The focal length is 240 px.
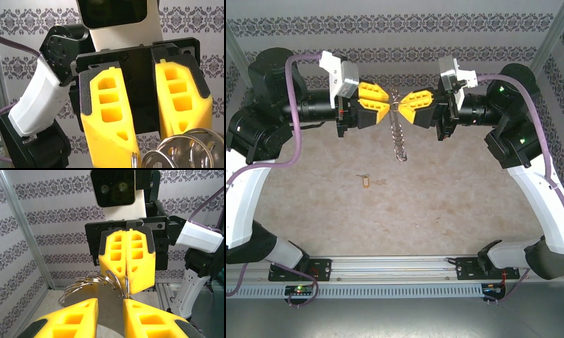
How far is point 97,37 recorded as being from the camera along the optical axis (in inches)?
6.71

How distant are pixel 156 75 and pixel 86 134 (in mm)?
53

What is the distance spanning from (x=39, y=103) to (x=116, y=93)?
0.258 meters

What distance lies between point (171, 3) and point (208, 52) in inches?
6.90

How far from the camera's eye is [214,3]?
0.642 metres

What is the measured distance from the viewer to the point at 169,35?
0.681 meters

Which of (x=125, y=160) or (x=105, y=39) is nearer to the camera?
(x=125, y=160)

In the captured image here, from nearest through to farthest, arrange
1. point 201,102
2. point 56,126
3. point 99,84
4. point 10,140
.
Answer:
point 201,102
point 99,84
point 10,140
point 56,126

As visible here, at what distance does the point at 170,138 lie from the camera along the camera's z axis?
0.100 metres

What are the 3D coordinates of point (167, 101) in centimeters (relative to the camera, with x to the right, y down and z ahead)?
(2.9, 0.9, 12.3)

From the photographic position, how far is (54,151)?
1.421ft

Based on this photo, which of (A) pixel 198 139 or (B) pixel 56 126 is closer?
(A) pixel 198 139

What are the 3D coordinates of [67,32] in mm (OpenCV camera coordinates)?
(-50, -58, 280)

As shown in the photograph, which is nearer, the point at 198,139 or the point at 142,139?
the point at 198,139

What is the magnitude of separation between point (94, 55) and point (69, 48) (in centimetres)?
11.4

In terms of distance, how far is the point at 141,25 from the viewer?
168mm

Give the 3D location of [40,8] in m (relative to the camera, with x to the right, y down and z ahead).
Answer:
(-0.198, -0.210, 0.703)

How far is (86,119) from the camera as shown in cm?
12.0

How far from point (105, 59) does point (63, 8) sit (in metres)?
0.577

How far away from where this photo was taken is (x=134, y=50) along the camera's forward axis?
0.164 metres

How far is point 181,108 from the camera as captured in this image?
0.124m

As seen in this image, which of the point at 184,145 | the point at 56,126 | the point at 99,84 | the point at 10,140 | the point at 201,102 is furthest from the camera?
the point at 56,126

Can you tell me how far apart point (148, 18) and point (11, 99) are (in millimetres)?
725
